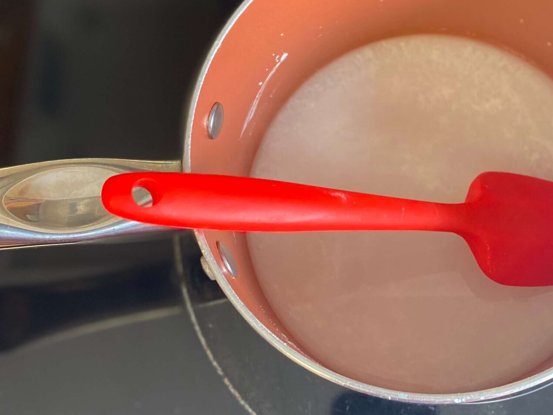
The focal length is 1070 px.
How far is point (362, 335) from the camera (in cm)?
38.9
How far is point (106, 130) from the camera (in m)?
0.428
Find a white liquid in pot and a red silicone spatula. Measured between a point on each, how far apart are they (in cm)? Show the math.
White liquid in pot: pixel (425, 156), depth ≈ 41.4 cm
Red silicone spatula: pixel (486, 216), depth ≈ 38.1 cm
Difference across the image ≈ 2.9 cm
Depth difference = 41.4 − 38.1 = 3.3 cm
Straight-line distance = √(difference across the image² + depth difference²) = √(2.9² + 3.3²) = 4.4 cm
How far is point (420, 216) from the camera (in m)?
0.369
